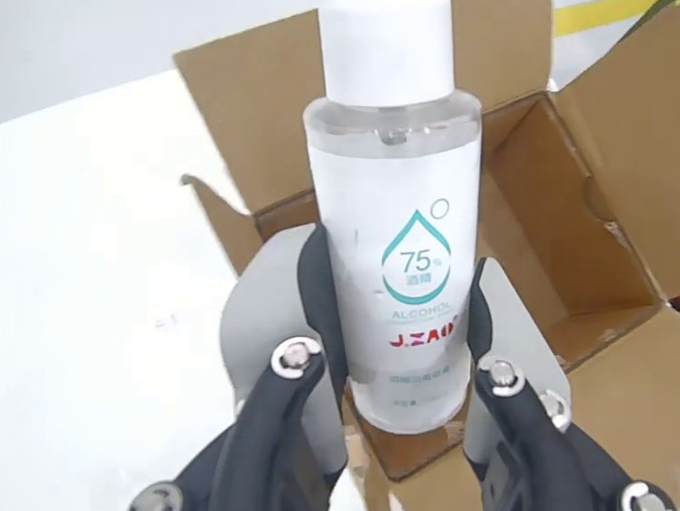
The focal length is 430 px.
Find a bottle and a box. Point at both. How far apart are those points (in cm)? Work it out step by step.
Bottle: at (395, 135), depth ≈ 8.7 cm
Box: at (631, 188), depth ≈ 39.2 cm
Gap in the image plane ≈ 21.6 cm
Depth gap = 39.2 - 8.7 = 30.5 cm
Straight-line distance = √(gap in the image plane² + depth gap²) = √(21.6² + 30.5²) = 37.4 cm
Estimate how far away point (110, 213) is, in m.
0.466
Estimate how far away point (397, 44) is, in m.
0.083
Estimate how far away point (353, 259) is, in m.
0.105
